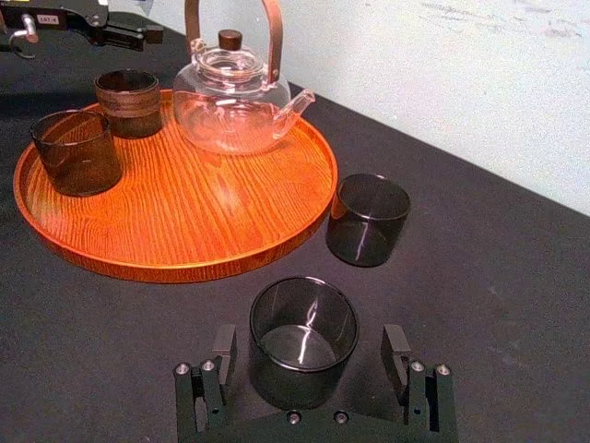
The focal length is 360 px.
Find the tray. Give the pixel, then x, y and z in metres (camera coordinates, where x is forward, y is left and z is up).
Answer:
(183, 269), at (0.281, 0.088, -0.033)

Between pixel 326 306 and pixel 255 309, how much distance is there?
51mm

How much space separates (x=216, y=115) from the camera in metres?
0.395

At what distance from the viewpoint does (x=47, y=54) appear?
60.4 centimetres

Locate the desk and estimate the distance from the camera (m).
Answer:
(516, 277), 0.336 m

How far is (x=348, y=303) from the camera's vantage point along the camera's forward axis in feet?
0.751

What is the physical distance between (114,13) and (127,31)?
0.180 ft

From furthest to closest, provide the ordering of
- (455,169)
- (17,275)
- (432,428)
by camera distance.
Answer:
(455,169) → (17,275) → (432,428)

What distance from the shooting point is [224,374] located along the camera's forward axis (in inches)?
5.96

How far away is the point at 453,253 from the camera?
0.352m

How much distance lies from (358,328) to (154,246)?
19.3 centimetres

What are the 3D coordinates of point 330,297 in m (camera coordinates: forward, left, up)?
(0.240, -0.022, -0.047)

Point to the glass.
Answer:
(304,314)

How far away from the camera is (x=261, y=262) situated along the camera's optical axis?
0.309m

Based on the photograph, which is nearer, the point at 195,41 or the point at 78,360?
the point at 78,360

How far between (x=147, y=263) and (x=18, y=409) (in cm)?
12.3

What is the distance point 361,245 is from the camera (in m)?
0.311

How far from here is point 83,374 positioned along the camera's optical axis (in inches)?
9.17

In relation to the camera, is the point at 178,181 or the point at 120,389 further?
the point at 178,181

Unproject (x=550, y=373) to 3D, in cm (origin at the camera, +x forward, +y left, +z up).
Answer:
(26.7, -18.9, -10.9)
